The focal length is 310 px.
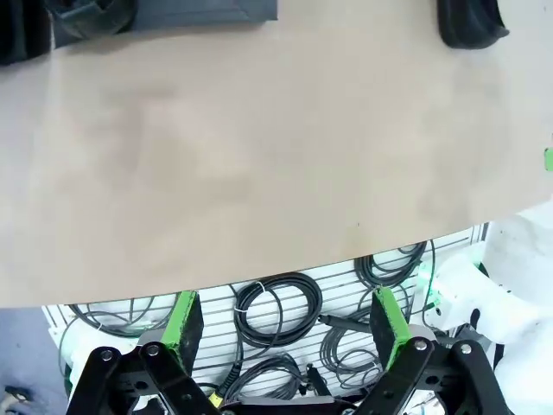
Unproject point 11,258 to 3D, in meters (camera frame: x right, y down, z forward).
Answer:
(-0.355, 0.065, 0.306)

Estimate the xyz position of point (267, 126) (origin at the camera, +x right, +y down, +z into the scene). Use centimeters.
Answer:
(-0.9, -9.4, 34.2)

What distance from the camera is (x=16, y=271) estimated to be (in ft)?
1.03

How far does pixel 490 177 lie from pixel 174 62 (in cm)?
52.5

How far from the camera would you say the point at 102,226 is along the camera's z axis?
12.99 inches

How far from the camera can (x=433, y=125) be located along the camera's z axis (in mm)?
396

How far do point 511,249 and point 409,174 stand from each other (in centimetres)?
168.6

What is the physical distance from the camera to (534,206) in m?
0.53

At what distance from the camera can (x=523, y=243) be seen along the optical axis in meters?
1.40

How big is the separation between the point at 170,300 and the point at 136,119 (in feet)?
1.16

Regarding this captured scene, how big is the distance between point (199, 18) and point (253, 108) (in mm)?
122

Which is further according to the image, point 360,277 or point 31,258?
point 360,277

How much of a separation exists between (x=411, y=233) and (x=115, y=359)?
1.465 ft

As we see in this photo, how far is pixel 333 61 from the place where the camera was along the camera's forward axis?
13.18 inches

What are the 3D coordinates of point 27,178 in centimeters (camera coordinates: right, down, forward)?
(-29.6, -3.8, 28.6)

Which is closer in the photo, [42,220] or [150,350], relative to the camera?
[150,350]

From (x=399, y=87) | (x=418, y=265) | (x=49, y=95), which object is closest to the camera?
(x=49, y=95)

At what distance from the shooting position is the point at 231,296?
22.28 inches

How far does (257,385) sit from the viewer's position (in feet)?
2.17

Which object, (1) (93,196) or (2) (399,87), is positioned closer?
(1) (93,196)

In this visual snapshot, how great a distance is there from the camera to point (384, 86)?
0.36 m

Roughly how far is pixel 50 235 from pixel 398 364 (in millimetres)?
392

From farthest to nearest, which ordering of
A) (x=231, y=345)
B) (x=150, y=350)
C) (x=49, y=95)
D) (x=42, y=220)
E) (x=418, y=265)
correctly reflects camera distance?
(x=418, y=265)
(x=231, y=345)
(x=42, y=220)
(x=49, y=95)
(x=150, y=350)
